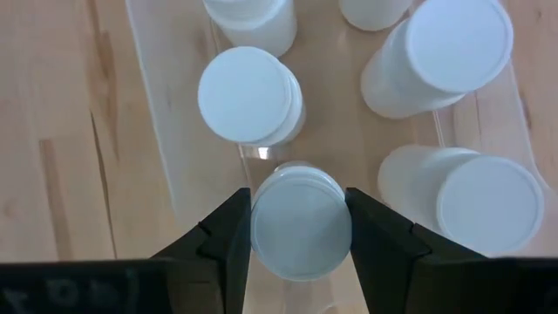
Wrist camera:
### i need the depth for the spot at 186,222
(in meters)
About 0.19m

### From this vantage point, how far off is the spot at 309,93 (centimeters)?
About 18cm

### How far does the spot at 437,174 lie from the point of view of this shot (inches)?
About 4in

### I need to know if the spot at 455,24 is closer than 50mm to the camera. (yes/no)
No

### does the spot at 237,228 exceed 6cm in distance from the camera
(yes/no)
Yes

